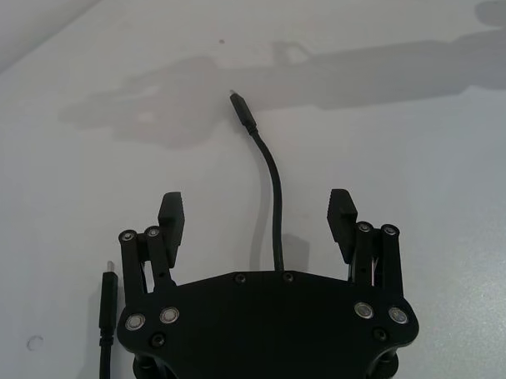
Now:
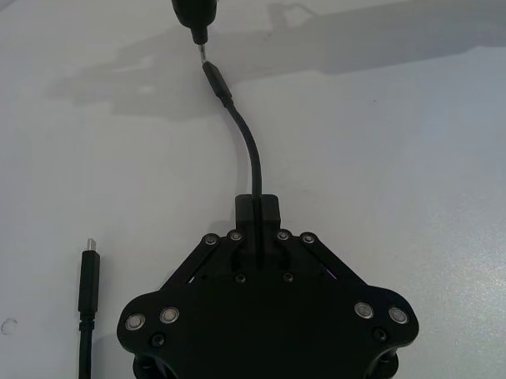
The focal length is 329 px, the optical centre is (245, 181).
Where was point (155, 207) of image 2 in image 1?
hidden
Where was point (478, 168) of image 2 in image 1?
[468, 193]
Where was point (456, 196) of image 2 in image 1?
[447, 220]
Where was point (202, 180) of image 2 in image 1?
[212, 206]
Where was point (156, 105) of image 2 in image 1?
[169, 136]
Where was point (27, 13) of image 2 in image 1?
[52, 53]
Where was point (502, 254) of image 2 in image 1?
[491, 274]
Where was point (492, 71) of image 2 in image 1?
[478, 102]
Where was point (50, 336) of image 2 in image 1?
[72, 351]
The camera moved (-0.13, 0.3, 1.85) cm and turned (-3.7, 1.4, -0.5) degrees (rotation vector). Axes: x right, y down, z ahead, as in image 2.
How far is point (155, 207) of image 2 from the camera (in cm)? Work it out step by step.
Match in image 1: hidden, so can't triangulate
Depth ≈ 21.7 cm
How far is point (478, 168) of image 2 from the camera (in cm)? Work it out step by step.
Match in image 1: (468, 193)
Lens distortion: small
With the camera's turn undone = (468, 193) rotated by (3.7, -1.4, 0.5) degrees = (456, 174)
Shift in x = 456 - 478 = -22 px
Pixels from centre = 456 - 245 = 211 px
Depth = (focal length · move right - pixels from centre · move ahead) / shift = (329 · (-0.13) - 211 · 1.85) / (-22) = (-42.77 - 390.35) / (-22) = -433.12 / (-22) = 19.7 cm
